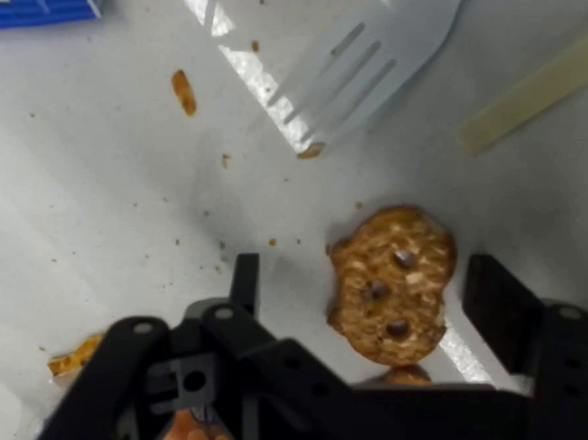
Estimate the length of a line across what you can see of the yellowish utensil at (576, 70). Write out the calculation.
Actual size ≈ 1.1 cm
Opposite edges: (564, 51), (585, 84)
Apparent size = √((585 - 564)² + (84 - 51)²) = 39 px
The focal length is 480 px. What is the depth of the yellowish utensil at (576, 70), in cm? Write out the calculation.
Depth = focal length × actual size / apparent size = 480 × 1.1 / 39 = 13.5 cm
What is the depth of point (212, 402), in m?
0.118
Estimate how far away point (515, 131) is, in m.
0.146
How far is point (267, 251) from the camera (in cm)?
16.9
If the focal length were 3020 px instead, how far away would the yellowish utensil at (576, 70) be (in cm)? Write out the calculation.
Depth = focal length × actual size / apparent size = 3020 × 1.1 / 39 = 85.2 cm
